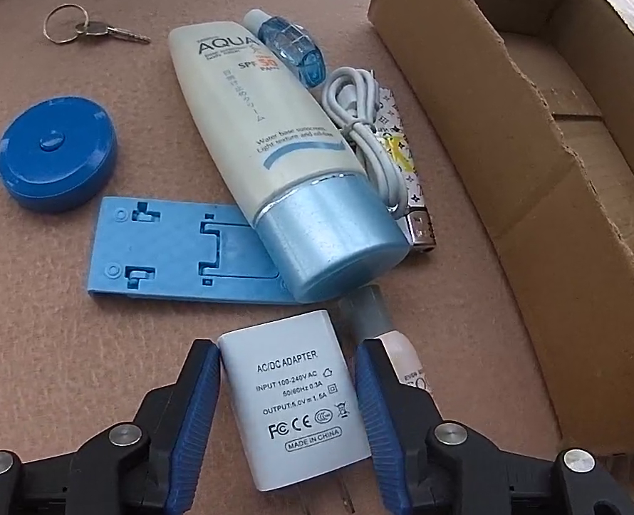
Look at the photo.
**Tell me the distance from the viewpoint to the surface at x=528, y=455. No need to be exact. Tell me briefly.**
I'd say 143 mm.

**Can you tell how far the surface at x=209, y=461 is from the camera? No need to be exact. Tell me briefly.**
That's 120 mm.

**What is the Euclidean distance between the surface at x=209, y=461 and the surface at x=130, y=76? No need to be exact. Tell me briefly.**
161 mm

**Where along the depth axis is the surface at x=251, y=15, counting from the camera? No need to be exact. Tell me briefly.**
Approximately 189 mm.

**What's the depth of the surface at x=299, y=159 in this frame? No need to be exact. Tell me briefly.**
The camera is 132 mm from the surface at x=299, y=159.

